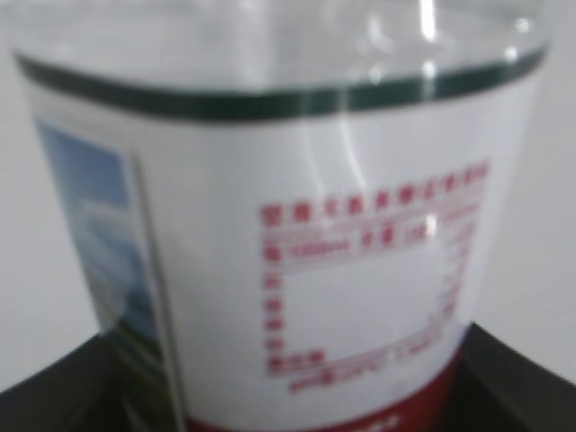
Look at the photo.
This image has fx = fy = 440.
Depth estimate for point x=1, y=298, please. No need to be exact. 34 centimetres
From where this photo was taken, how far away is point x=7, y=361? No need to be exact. 33 centimetres
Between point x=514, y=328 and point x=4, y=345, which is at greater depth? point x=4, y=345
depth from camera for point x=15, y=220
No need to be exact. 34 centimetres
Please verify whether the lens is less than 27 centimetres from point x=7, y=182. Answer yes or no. no
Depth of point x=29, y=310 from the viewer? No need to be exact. 34 centimetres
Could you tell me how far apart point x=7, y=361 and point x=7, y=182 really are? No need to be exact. 13 centimetres
